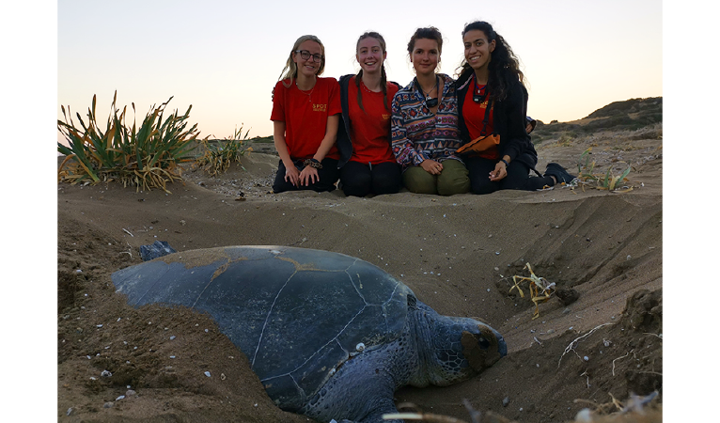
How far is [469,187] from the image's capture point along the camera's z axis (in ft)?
13.9

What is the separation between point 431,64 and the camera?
405 centimetres

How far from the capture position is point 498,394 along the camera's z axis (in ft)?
5.82

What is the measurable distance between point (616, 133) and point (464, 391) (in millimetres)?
11484

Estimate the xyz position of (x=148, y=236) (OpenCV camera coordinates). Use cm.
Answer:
(-155, 18, 345)

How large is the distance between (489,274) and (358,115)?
2.11m

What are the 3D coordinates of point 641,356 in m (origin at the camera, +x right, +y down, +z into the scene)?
(0.87, 0.45, 1.45)

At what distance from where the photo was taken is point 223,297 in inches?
74.7

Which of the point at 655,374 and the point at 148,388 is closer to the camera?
the point at 655,374

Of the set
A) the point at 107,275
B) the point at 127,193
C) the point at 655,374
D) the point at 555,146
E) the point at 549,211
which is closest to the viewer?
the point at 655,374

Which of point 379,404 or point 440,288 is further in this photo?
point 440,288

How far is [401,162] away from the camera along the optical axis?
433 centimetres

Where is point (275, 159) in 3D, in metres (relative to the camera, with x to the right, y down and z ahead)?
(-1.60, -0.99, 8.93)

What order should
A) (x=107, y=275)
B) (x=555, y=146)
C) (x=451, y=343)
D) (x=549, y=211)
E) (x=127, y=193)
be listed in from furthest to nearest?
(x=555, y=146) → (x=127, y=193) → (x=549, y=211) → (x=107, y=275) → (x=451, y=343)

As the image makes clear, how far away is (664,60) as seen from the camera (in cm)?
108

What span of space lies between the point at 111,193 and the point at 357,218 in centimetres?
227

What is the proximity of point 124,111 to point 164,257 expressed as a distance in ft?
8.44

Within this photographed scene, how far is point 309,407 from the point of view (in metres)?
1.69

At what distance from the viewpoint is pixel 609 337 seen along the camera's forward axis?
1.65m

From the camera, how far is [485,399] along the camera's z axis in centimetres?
178

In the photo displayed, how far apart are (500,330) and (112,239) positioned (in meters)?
2.49

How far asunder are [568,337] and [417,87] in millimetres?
2879
